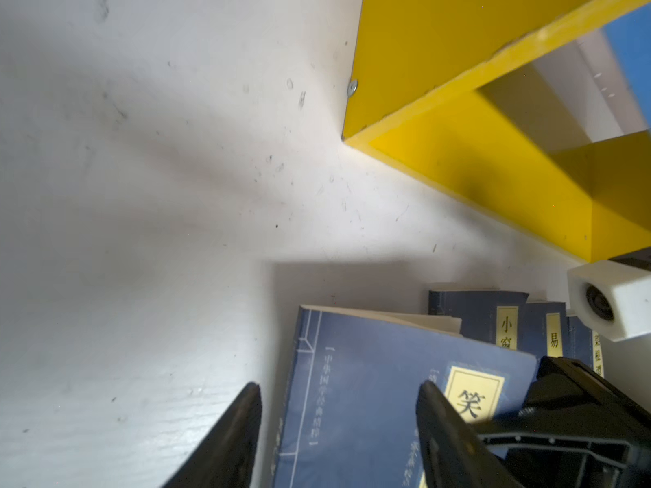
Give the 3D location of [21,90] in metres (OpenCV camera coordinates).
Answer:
(-0.118, -0.056, 0.111)

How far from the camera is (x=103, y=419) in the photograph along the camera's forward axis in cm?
12.3

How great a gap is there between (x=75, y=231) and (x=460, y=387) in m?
0.199

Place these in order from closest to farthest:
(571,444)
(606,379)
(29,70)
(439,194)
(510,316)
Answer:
(29,70) < (571,444) < (606,379) < (439,194) < (510,316)

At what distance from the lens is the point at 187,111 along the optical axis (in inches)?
5.55

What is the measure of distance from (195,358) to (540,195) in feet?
1.332

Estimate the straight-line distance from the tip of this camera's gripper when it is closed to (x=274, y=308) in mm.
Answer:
77

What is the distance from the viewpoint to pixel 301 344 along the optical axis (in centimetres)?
14.0

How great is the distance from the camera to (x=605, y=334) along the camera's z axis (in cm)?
13.8

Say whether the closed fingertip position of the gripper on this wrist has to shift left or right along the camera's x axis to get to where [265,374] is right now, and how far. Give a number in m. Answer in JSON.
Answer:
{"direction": "left", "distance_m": 0.038}

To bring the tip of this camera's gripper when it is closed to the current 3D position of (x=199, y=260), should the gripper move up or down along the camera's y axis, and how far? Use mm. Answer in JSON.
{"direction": "up", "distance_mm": 41}

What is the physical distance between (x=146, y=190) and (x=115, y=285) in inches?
1.65

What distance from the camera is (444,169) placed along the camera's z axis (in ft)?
0.761

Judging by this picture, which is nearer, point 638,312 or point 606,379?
point 638,312

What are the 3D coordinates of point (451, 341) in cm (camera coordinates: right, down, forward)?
(7.0, 5.0, 14.9)

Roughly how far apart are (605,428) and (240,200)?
218 mm

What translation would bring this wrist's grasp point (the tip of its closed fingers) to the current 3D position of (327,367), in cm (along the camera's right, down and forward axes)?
(-0.3, 1.1, 4.8)

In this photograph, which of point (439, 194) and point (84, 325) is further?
point (439, 194)

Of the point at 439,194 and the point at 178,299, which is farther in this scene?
the point at 439,194

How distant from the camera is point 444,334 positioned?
0.149 m

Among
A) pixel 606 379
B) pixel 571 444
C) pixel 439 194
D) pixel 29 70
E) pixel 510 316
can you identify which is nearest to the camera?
pixel 29 70

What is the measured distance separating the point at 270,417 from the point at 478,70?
0.631ft

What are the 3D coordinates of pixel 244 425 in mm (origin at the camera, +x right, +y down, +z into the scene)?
(-23, 48, 80)

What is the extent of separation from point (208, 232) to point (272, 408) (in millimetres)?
100

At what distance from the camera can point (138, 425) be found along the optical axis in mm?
130

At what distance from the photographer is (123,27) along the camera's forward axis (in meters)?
0.128

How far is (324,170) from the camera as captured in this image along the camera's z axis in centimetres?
18.2
